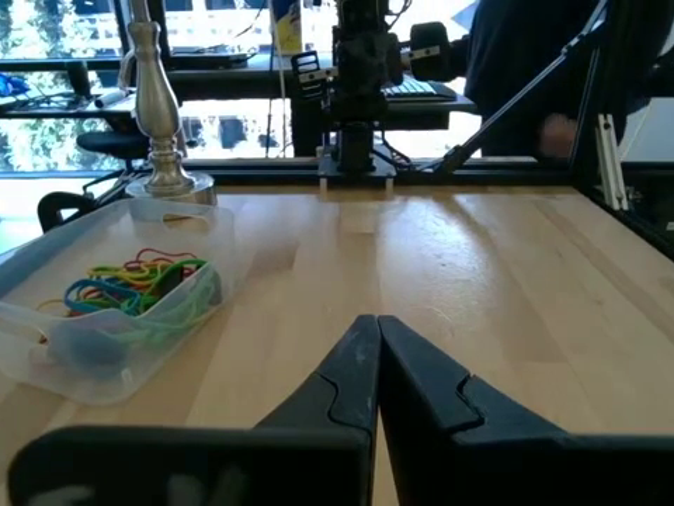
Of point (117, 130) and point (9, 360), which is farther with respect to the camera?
point (117, 130)

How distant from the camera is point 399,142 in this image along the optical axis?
3.478 feet

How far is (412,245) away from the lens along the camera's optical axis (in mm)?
543

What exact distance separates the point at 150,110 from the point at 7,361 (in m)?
0.34

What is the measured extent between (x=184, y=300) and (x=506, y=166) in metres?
0.60

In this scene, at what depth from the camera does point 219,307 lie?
42.6cm

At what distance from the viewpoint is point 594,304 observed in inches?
16.92

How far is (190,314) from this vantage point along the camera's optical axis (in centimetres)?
38.5

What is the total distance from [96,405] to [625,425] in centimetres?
36.0

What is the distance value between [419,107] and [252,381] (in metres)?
0.83

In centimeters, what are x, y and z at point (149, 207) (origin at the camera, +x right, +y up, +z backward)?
(-24.8, 6.0, -59.3)

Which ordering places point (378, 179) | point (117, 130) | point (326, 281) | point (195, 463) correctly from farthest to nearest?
1. point (117, 130)
2. point (378, 179)
3. point (326, 281)
4. point (195, 463)

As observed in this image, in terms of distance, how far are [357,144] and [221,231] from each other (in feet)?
0.89

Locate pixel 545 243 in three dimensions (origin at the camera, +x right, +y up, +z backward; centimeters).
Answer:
(24.7, 1.1, -54.6)

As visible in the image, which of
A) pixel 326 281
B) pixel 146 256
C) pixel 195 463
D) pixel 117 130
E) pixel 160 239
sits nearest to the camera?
pixel 195 463

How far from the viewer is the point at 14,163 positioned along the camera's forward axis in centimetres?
321.5

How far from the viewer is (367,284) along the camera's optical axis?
1.516ft

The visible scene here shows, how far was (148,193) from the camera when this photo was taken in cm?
61.2

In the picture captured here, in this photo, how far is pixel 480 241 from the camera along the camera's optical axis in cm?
55.4

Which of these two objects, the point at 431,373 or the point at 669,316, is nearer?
the point at 431,373

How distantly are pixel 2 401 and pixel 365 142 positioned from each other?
0.56 metres

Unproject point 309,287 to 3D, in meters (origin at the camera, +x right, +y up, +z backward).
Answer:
(-0.028, -0.035, -0.459)

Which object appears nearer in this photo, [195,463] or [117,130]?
[195,463]
